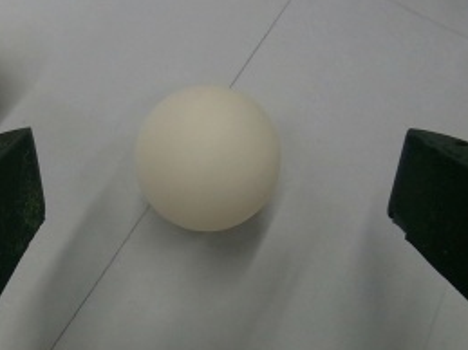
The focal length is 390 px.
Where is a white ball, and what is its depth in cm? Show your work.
Pixel: (208, 141)
Edges: (136, 158), (279, 158)
Size in pixels = 279 − 136 = 143 px
True size ≈ 3.7 cm
Distance from the camera = focal length × true size / size in pixels = 390 × 3.7 / 143 = 10.1 cm
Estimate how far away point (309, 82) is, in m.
0.146
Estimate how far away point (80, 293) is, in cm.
11.3
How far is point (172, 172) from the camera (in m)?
0.094
